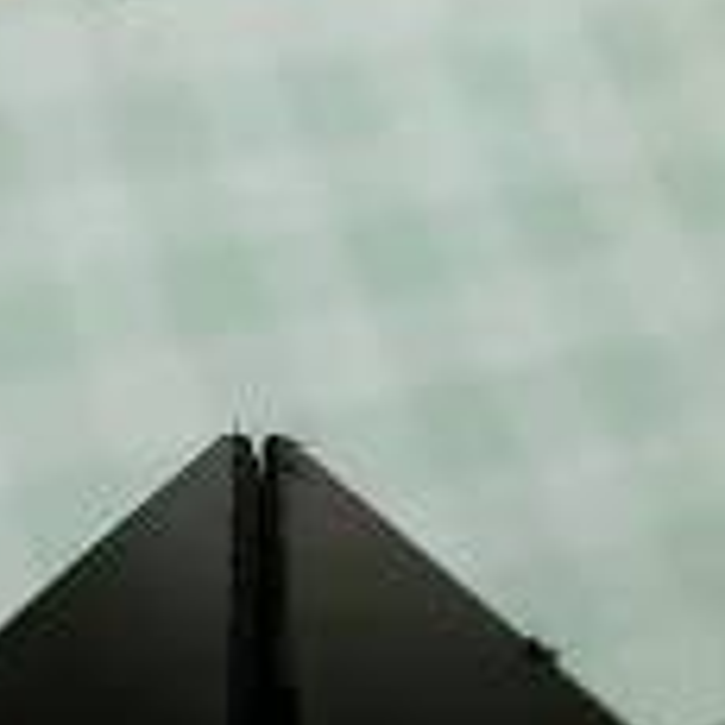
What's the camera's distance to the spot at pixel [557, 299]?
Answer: I'd estimate 23.8 inches.
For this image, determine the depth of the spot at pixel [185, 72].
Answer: Looks like 23.2 inches.
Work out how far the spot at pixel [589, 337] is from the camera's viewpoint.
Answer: Roughly 23.7 inches.
